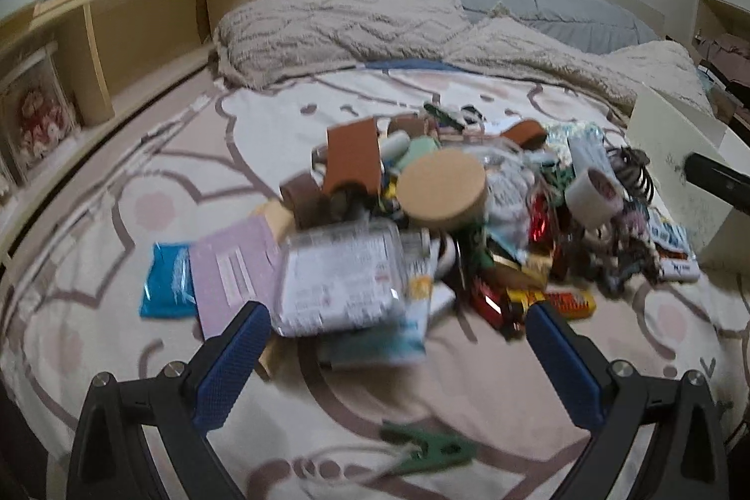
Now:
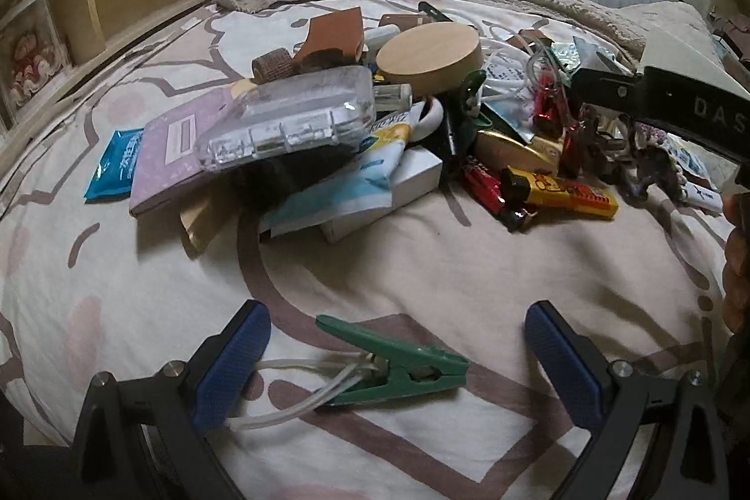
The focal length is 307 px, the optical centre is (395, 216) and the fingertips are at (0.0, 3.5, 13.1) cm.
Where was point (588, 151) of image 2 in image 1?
[574, 257]
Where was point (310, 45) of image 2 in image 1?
[334, 171]
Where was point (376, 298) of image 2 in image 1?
[413, 406]
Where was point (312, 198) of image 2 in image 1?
[364, 344]
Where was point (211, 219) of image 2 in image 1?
[277, 352]
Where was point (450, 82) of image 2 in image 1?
[461, 223]
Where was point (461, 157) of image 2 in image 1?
[469, 285]
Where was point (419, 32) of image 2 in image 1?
[432, 163]
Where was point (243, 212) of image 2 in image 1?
[299, 343]
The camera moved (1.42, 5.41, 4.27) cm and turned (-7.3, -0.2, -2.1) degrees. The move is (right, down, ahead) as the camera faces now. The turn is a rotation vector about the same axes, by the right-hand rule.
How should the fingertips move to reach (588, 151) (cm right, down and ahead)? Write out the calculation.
Same point in image 1: (574, 257)
Lens distortion: too large to triangulate
Depth ≈ 17.3 cm
Right of the camera ≈ 12.9 cm
Down from the camera ≈ -4.3 cm
From the fingertips = (right, down, depth) - fingertips = (12.9, -4.3, 17.3) - (0.0, 3.5, 13.1) = (12.9, -7.8, 4.2) cm
Is that point where the fingertips would close? no
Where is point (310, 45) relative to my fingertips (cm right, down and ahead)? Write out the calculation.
Same point in image 1: (334, 171)
Lens distortion: too large to triangulate
Depth ≈ 18.4 cm
Right of the camera ≈ -5.9 cm
Down from the camera ≈ -11.9 cm
From the fingertips = (right, down, depth) - fingertips = (-5.9, -11.9, 18.4) - (0.0, 3.5, 13.1) = (-5.9, -15.4, 5.3) cm
Is that point where the fingertips would close? no
